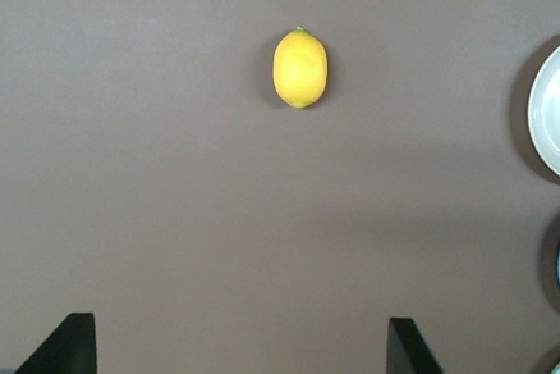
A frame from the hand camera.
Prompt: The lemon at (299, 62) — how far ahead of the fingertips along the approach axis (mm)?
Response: around 399 millimetres

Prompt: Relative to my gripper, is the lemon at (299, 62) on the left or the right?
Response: right

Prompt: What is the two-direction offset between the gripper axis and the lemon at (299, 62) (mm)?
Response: right by 38 millimetres, then up by 130 millimetres

